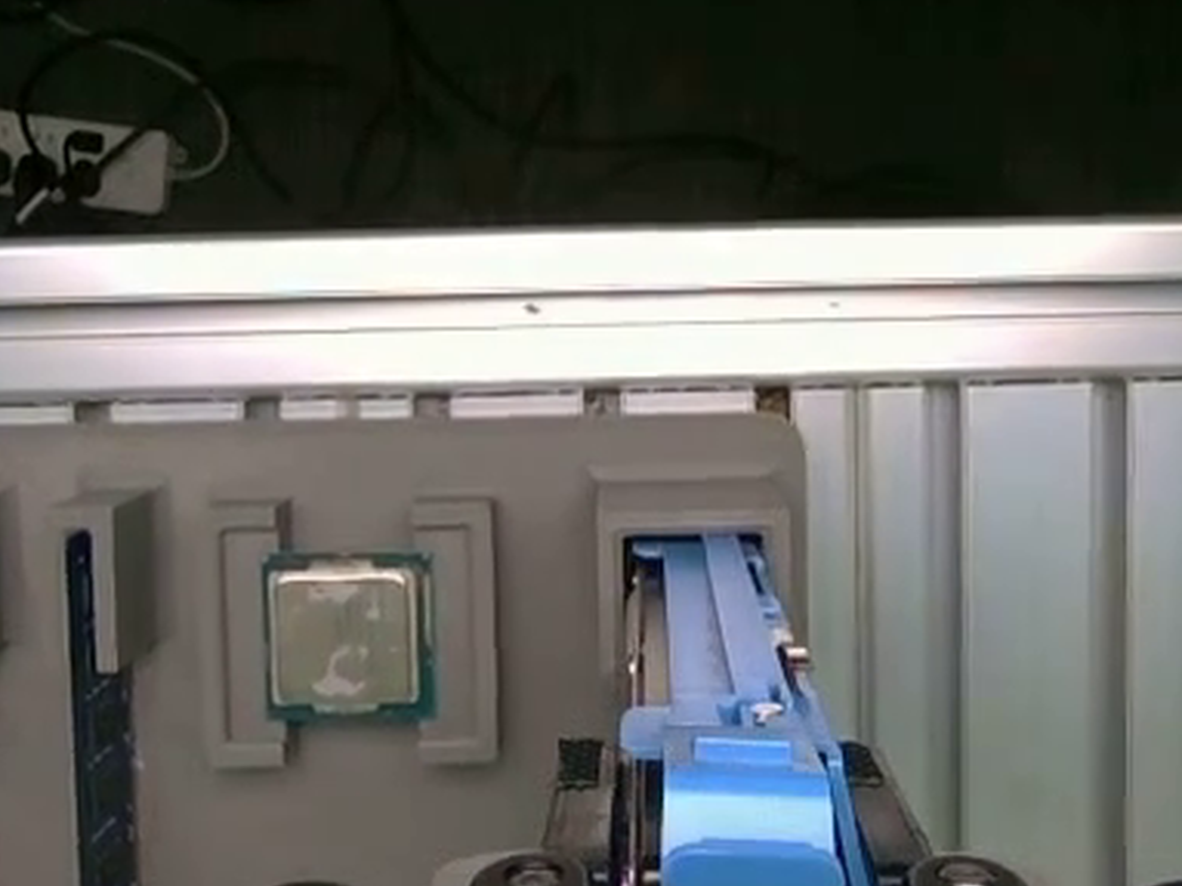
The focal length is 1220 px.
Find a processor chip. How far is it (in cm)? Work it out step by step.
Location: (344, 618)
Edges: (346, 558), (351, 715)
Span in pixels = √((351 − 346)² + (715 − 558)²) = 157 px
Physical span ≈ 3.5 cm
Distance from the camera = focal length × physical span / span in pixels = 1220 × 3.5 / 157 = 27.2 cm
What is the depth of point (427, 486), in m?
0.28
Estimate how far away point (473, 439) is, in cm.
28.0
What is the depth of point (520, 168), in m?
1.10
